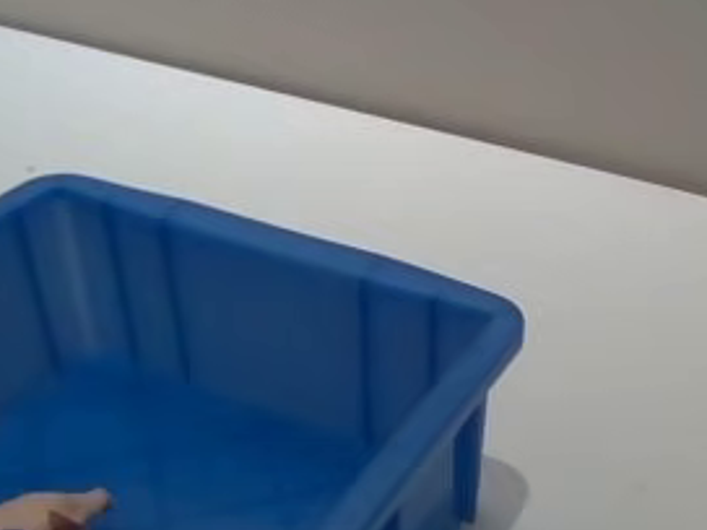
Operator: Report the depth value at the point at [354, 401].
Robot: 33.6 centimeters
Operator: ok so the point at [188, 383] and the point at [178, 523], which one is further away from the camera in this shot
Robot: the point at [188, 383]
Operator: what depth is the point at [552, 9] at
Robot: 50.0 centimeters
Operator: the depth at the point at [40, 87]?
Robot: 59.4 centimeters
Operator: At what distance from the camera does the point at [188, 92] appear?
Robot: 58.9 centimeters
